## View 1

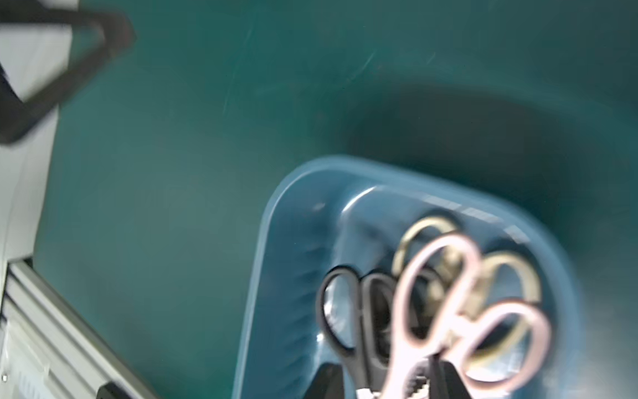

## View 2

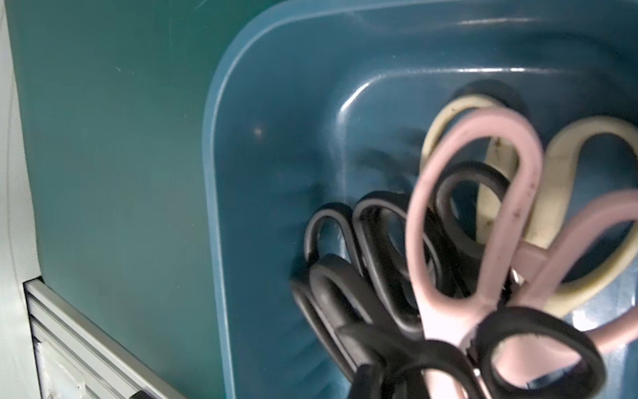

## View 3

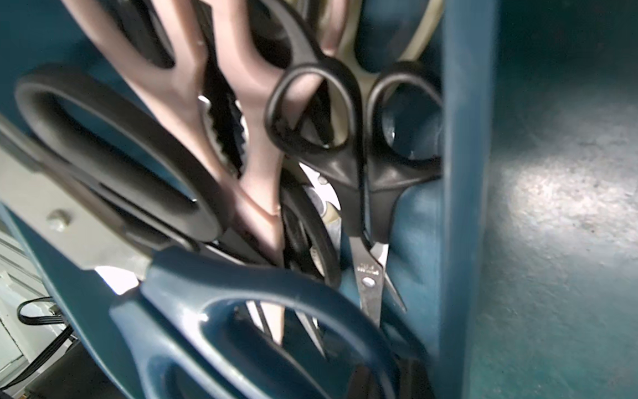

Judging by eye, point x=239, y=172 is 0.119 m from the camera.
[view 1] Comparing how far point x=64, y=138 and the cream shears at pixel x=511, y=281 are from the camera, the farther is point x=64, y=138.
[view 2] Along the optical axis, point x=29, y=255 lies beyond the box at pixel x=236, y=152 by 0.307 m.
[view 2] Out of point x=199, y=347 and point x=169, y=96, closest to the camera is point x=169, y=96.
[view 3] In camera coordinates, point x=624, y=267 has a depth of 0.111 m.
